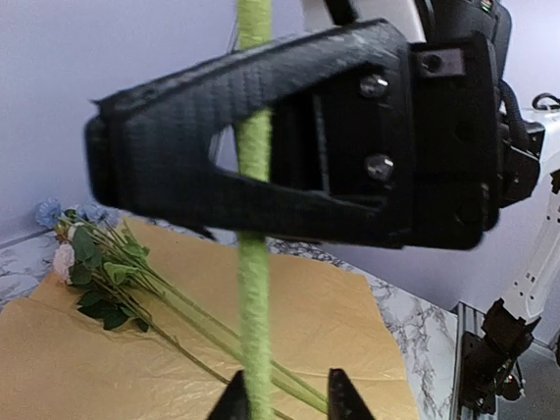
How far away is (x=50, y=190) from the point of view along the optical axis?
1.651ft

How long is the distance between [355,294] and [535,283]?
1.068 ft

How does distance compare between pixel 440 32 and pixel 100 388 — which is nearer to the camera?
pixel 440 32

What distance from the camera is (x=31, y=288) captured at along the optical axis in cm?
37.5

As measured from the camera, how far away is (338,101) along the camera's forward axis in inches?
3.03

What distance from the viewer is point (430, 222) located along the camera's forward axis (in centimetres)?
8.2

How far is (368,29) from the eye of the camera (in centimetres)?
6.6

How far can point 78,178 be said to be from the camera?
21.82 inches

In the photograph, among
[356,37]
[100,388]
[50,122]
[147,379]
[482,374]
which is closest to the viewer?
[356,37]

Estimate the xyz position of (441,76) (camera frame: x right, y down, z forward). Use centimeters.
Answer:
(4.3, -3.6, 7.7)

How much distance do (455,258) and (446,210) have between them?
67.5 centimetres

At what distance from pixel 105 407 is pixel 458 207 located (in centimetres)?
36.6

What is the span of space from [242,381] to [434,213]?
0.068 m

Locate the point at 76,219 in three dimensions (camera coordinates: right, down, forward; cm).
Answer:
(-33.2, 1.5, 46.9)

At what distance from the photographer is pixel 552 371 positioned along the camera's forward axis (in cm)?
47.5

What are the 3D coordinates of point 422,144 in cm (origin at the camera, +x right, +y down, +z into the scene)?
(3.7, -1.7, 8.1)

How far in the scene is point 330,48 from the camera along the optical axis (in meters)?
0.062

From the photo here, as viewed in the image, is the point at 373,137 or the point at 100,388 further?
the point at 100,388

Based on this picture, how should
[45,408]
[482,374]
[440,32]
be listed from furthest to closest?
[482,374], [45,408], [440,32]

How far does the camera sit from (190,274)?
20.74 inches

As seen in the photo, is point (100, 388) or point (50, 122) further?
point (50, 122)

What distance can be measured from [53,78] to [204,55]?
37.3 cm

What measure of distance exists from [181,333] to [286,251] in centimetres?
31.8
